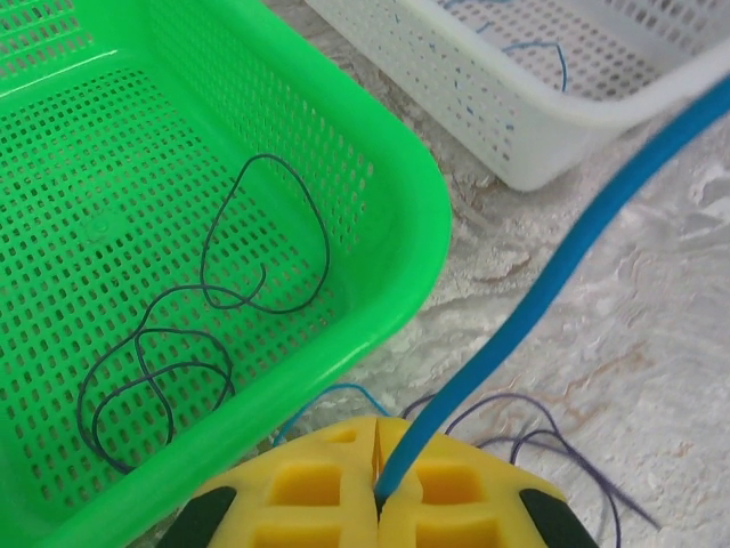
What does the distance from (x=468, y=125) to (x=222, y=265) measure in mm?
172

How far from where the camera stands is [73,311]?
25.0 centimetres

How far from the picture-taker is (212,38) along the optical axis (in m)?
0.257

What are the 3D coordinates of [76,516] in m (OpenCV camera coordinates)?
(-0.081, 0.067, 0.122)

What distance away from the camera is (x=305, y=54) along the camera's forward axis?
0.209 m

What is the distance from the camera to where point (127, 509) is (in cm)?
12.2

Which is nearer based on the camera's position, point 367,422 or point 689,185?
point 367,422

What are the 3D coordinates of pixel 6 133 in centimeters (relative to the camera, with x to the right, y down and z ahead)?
(-25.7, -10.0, 31.3)

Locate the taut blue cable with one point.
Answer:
(548, 285)

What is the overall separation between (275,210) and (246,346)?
8.8cm

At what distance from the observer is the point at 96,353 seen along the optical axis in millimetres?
238

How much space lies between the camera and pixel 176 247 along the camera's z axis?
269 millimetres

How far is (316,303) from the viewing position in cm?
25.2

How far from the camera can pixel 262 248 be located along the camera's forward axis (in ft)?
0.882

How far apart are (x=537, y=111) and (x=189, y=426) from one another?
22.0 centimetres

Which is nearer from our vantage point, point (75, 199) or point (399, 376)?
point (399, 376)

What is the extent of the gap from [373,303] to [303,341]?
100mm

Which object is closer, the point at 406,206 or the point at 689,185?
the point at 406,206
